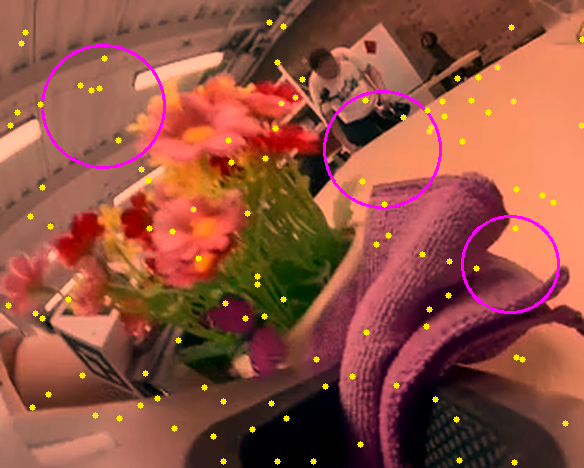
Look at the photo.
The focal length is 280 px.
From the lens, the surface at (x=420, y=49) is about 2.91 m away.
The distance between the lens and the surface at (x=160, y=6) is 2.33 m.
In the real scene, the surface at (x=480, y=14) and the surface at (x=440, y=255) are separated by 3.91 m, point to point.
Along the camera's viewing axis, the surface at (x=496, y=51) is 2.34 m out.
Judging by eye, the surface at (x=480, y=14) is 2.23 m from the camera.
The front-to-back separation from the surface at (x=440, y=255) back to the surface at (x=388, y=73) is 2.80 m.
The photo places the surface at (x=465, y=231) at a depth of 0.07 m.
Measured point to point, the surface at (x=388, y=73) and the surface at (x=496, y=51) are 1.38 m apart.
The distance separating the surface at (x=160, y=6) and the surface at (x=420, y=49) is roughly 2.99 m.
